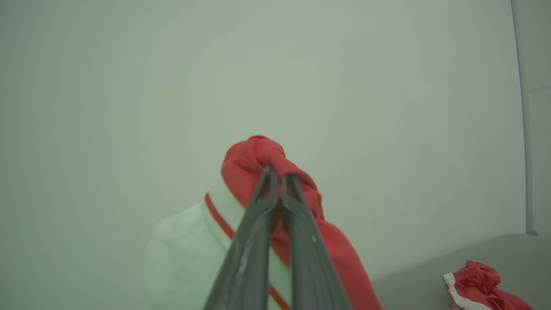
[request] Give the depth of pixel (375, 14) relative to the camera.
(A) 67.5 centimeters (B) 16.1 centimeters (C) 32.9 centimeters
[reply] (A)
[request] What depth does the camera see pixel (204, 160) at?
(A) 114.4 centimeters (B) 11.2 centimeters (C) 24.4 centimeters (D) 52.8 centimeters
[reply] (D)
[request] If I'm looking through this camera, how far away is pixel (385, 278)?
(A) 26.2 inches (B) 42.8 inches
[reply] (A)
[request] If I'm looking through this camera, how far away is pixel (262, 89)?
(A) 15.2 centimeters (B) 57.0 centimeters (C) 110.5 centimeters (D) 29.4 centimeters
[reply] (B)
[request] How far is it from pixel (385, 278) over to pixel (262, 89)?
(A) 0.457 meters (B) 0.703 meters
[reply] (B)
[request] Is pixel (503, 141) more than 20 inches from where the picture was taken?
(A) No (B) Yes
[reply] (B)
